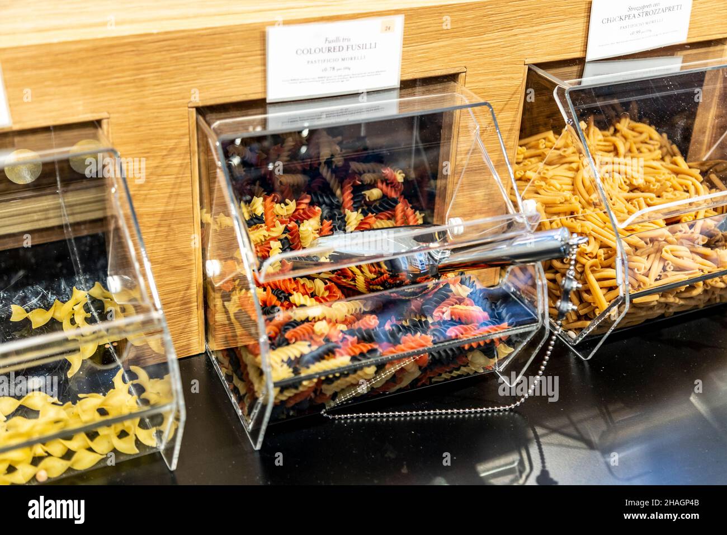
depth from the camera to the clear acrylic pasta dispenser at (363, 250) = 0.834 metres
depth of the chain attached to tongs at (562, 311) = 0.878 metres
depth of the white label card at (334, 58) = 0.845 metres
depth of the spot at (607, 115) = 0.971 metres
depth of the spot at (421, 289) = 0.875 metres
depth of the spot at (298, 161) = 0.883 metres
